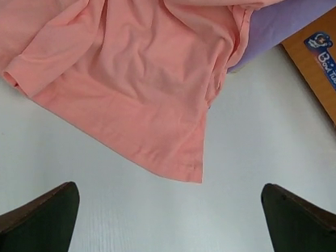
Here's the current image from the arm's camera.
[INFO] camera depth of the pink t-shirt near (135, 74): 41.2 cm
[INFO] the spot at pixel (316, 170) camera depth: 55.5 cm
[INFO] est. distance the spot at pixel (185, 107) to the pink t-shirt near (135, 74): 8.3 cm
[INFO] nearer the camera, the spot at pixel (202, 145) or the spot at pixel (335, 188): the spot at pixel (202, 145)
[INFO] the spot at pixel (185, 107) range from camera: 44.3 cm
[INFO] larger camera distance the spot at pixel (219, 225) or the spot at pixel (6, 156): the spot at pixel (219, 225)
